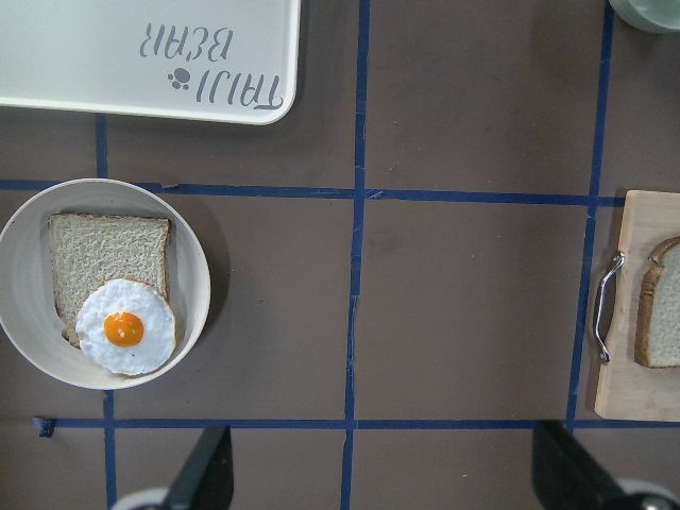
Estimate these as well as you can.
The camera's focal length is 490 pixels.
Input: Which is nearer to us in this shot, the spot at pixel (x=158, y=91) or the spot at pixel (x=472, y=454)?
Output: It's the spot at pixel (x=158, y=91).
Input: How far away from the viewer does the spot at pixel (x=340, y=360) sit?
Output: That's 20.0 inches.
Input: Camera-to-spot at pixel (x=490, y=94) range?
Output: Maybe 18.9 inches.
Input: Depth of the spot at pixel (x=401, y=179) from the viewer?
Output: 19.2 inches, roughly.
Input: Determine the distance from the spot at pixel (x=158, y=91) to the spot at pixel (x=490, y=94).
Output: About 12.4 inches.
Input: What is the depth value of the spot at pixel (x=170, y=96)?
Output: 18.2 inches from the camera.
